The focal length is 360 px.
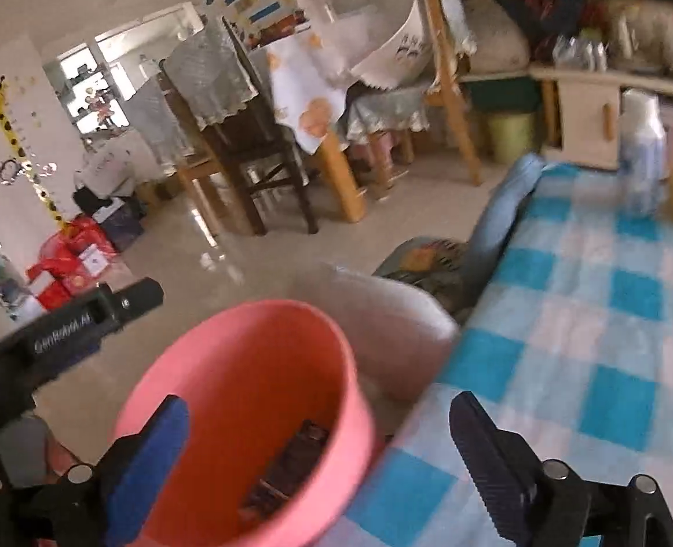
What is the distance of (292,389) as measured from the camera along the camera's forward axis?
1.110ft

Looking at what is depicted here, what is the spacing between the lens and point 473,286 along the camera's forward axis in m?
0.377

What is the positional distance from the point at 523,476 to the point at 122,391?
1.503 meters

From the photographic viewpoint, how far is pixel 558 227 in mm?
326

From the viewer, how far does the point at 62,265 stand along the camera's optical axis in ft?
6.984

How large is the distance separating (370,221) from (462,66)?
2.687ft

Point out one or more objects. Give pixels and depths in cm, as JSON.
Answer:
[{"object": "checked cloth", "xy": [610, 359], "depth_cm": 19.6}, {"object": "bin", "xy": [257, 434], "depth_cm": 33.9}]

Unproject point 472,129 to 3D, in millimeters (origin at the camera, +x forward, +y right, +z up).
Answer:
(1435, 610, 656)

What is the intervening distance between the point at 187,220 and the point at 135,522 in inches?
102.39

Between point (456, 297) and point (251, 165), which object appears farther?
point (251, 165)

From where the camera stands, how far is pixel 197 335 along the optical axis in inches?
11.98

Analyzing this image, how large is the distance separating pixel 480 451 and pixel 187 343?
28.0 cm

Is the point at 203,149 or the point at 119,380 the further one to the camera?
the point at 203,149

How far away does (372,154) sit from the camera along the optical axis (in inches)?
62.13

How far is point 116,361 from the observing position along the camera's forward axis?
1.374m

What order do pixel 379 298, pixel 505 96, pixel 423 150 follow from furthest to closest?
pixel 423 150 > pixel 505 96 > pixel 379 298

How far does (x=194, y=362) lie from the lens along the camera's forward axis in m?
0.305

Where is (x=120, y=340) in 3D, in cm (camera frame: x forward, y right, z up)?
(149.5, -105.4, -31.1)
